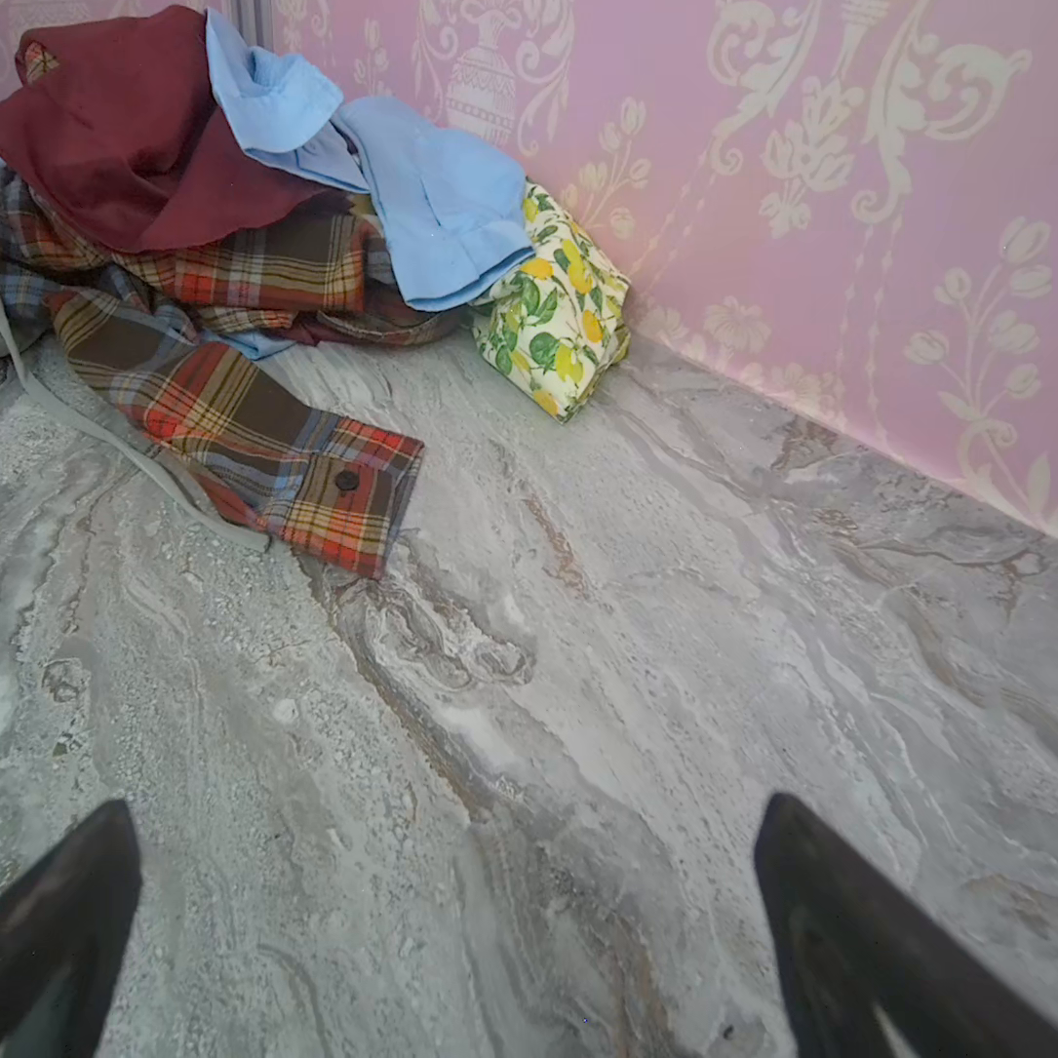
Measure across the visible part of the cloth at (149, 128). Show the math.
True span ≈ 12.5 cm
Endpoints: (44, 202), (210, 87)
Span in the image = √((210 - 44)² + (202 - 87)²) = 202 px
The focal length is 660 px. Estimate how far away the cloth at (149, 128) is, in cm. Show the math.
Distance from the camera = focal length · true span / span in the image = 660 · 12.5 / 202 = 40.8 cm
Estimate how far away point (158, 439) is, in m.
0.359
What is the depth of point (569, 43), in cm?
51.7
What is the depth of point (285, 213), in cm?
43.0
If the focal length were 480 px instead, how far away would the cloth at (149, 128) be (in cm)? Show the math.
Distance from the camera = focal length · true span / span in the image = 480 · 12.5 / 202 = 29.7 cm
